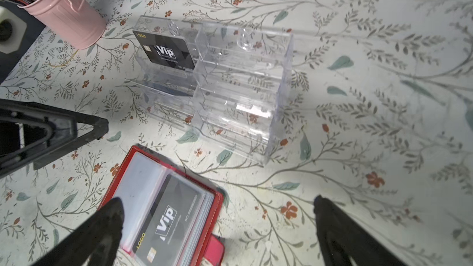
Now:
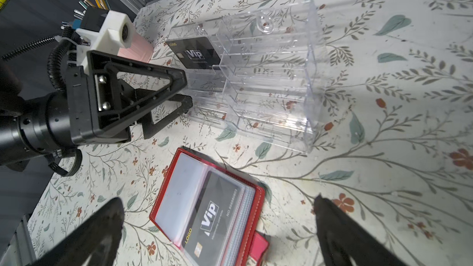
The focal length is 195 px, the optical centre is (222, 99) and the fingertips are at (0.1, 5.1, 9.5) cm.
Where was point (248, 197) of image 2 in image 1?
[207, 203]
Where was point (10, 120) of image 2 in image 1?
out of view
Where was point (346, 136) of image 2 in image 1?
[297, 153]
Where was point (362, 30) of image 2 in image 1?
[318, 62]
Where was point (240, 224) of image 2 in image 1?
[198, 229]
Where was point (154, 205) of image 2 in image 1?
[100, 206]
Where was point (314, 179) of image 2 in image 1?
[267, 188]
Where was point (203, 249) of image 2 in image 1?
[157, 254]
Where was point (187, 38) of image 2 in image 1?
[160, 35]
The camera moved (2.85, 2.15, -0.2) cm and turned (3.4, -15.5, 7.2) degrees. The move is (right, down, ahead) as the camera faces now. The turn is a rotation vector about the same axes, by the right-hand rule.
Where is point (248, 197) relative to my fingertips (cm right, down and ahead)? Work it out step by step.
Match in image 1: (207, 203)
Lens distortion: small
Without the rotation = (207, 203) rotated by (-3.4, 15.5, -7.2) degrees = (275, 219)
Shift in x = 275 - 248 = 27 px
Pixels from centre = 275 - 222 = 53 px
Depth = (focal length * move right - pixels from centre * move ahead) / shift = (195 * 2.85 - 53 * (-0.2)) / 27 = (555.75 - (-10.6)) / 27 = 566.35 / 27 = 21.0 cm
Right of the camera ≈ 2.8 cm
Down from the camera ≈ 9.9 cm
From the fingertips = (right, down, depth) - fingertips = (2.8, 9.9, 21.0) - (0.1, 5.1, 9.5) = (2.7, 4.8, 11.5) cm
Between the fingers? no
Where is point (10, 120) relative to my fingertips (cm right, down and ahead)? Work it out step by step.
Match in image 1: out of view, so can't triangulate
Depth by eye ≈ 17.4 cm
Right of the camera = (x - centre x) * depth / focal length = (10 - 222) * 17.4 / 195 = -18.9 cm
Down from the camera = (y - centre y) * depth / focal length = (120 - 99) * 17.4 / 195 = 1.9 cm
From the fingertips = (right, down, depth) - fingertips = (-18.9, 1.9, 17.4) - (0.1, 5.1, 9.5) = (-19.0, -3.2, 7.9) cm
Between the fingers? no
